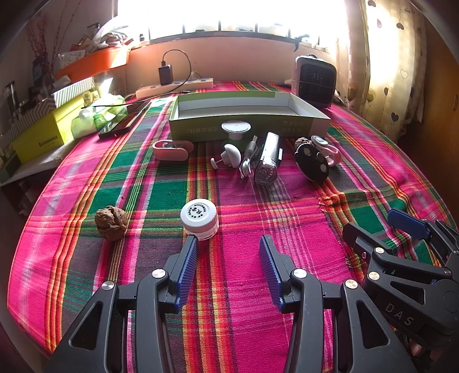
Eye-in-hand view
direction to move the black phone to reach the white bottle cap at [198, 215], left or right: right
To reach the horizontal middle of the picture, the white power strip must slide right.
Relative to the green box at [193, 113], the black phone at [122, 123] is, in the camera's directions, 145 mm left, 14 mm down and 22 mm back.
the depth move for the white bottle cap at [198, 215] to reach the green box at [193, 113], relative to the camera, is farther
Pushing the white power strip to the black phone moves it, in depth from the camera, closer
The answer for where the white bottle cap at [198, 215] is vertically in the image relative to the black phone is down.
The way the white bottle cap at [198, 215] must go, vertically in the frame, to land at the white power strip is up.
